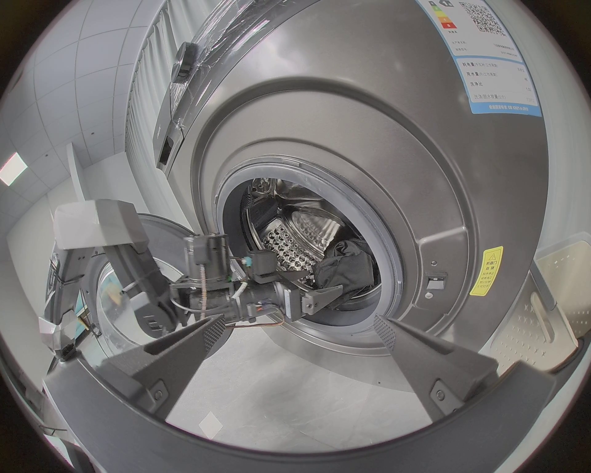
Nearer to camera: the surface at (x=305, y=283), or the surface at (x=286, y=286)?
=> the surface at (x=286, y=286)
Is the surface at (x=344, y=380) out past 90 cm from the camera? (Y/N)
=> N
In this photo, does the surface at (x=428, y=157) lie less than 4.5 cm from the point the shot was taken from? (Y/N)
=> N
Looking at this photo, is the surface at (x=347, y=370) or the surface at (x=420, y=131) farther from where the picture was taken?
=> the surface at (x=347, y=370)
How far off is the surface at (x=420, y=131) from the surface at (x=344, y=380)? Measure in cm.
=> 61.9 cm
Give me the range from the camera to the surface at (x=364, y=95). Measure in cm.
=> 7.9 cm
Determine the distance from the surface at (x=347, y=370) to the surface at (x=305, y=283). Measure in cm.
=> 28.1 cm
